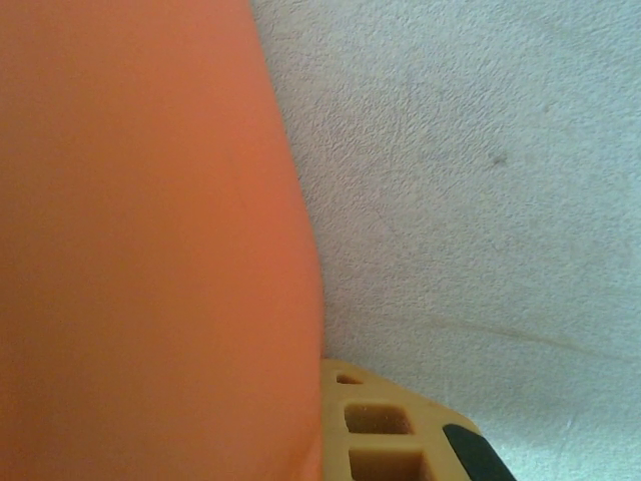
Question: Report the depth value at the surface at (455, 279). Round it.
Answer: Around 8 cm.

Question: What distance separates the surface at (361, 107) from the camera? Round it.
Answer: Around 8 cm.

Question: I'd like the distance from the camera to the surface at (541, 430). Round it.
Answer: Around 8 cm.

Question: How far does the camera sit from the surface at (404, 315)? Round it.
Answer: Around 9 cm.

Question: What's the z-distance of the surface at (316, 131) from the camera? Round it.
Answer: Around 8 cm.

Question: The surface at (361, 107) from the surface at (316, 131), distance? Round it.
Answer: Around 1 cm.

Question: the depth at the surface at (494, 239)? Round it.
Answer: Around 8 cm.

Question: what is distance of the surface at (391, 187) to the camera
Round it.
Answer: Around 8 cm.

